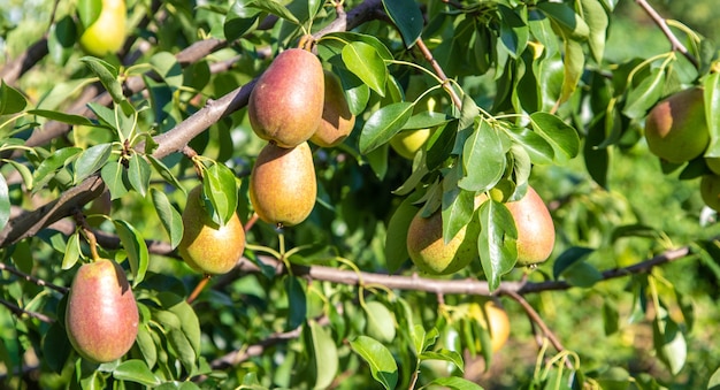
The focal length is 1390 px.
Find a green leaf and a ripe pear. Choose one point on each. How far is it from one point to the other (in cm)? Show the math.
Green leaf: pixel (497, 242), depth ≈ 119.1 cm
Ripe pear: pixel (101, 312), depth ≈ 127.4 cm
Gap across the image ≈ 36.0 cm
Depth gap = 127.4 − 119.1 = 8.3 cm
Straight-line distance = √(gap across the image² + depth gap²) = √(36.0² + 8.3²) = 36.9 cm
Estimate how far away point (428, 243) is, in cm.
125.1
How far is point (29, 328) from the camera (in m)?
1.654
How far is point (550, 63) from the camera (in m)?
1.413
